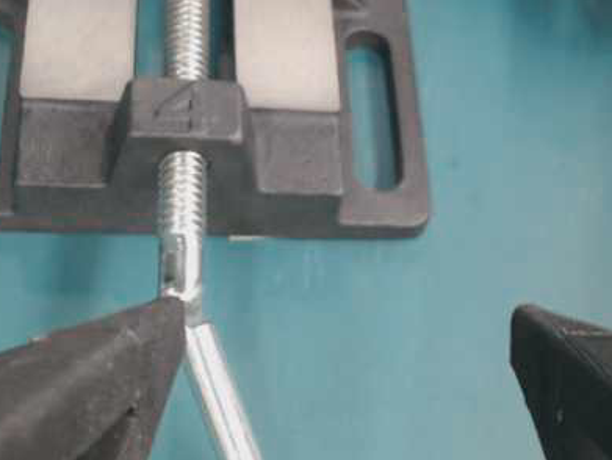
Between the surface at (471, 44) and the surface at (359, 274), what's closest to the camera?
The surface at (359, 274)
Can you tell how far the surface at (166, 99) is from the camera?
~11.5 inches
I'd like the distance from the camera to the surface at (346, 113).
~14.0 inches
